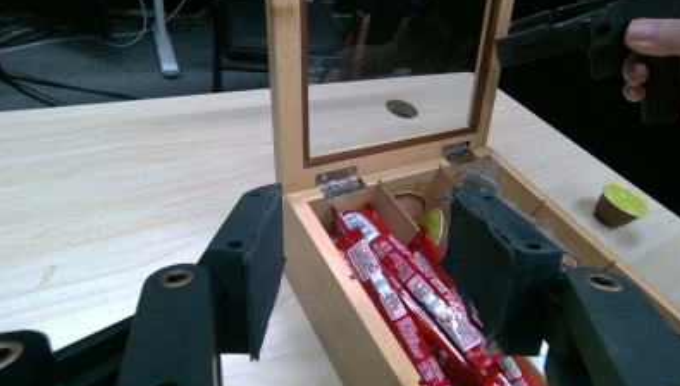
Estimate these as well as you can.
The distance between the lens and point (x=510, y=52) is 30 centimeters.
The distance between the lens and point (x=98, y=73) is 151 centimeters.
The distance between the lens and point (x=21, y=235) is 28 centimeters.
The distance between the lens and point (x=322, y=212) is 29 centimeters.
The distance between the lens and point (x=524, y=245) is 7 centimeters.
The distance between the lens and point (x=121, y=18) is 188 centimeters.
